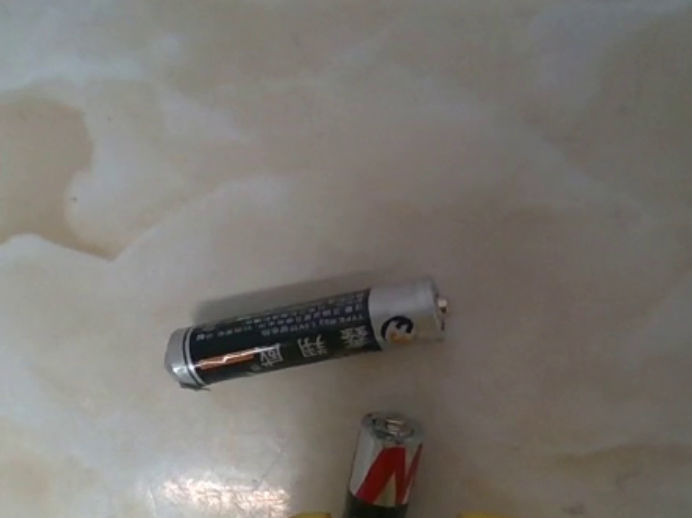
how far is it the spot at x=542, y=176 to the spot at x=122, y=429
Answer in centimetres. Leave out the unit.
8.2
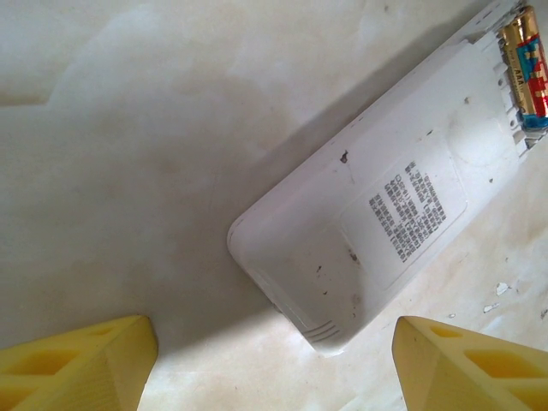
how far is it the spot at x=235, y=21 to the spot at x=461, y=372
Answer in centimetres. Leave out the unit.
9.4
